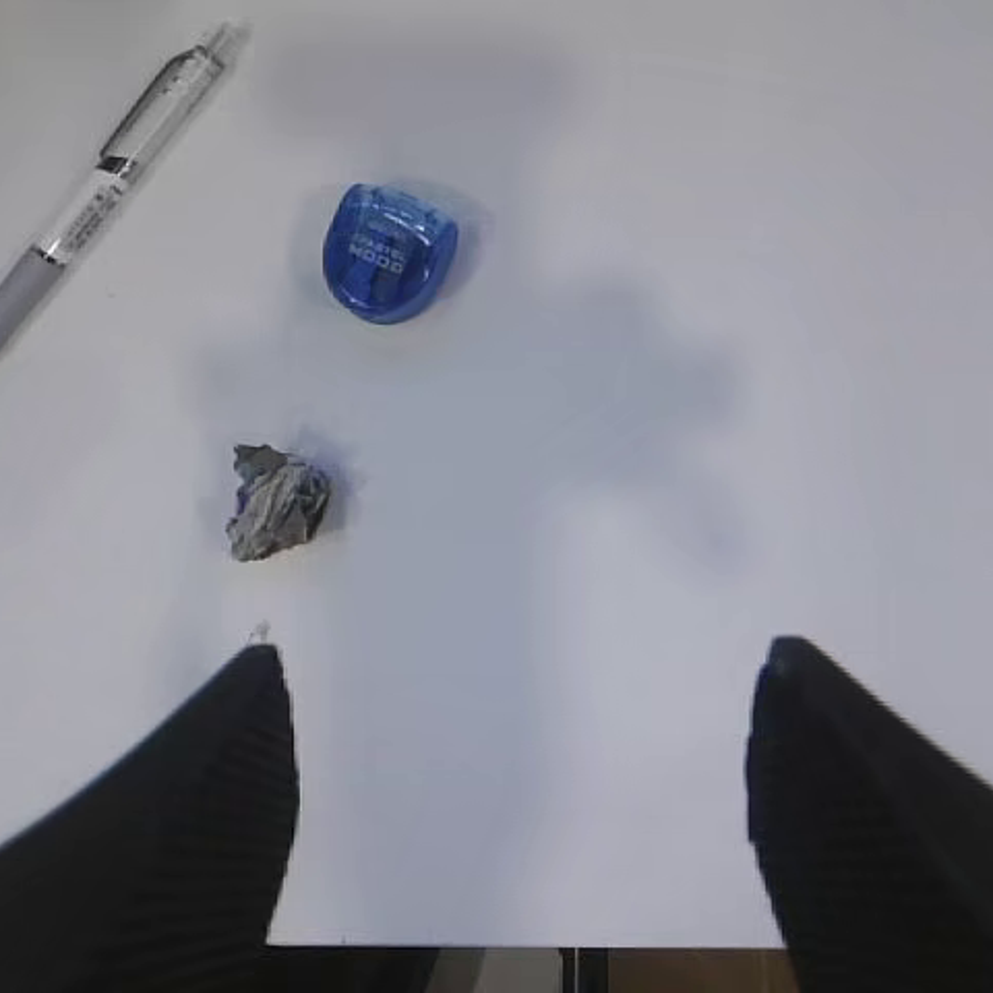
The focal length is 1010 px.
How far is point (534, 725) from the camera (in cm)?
31.4
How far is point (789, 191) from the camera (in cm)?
31.5
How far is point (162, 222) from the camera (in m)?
0.335
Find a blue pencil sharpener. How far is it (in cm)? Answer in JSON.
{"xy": [387, 253], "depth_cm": 30.7}
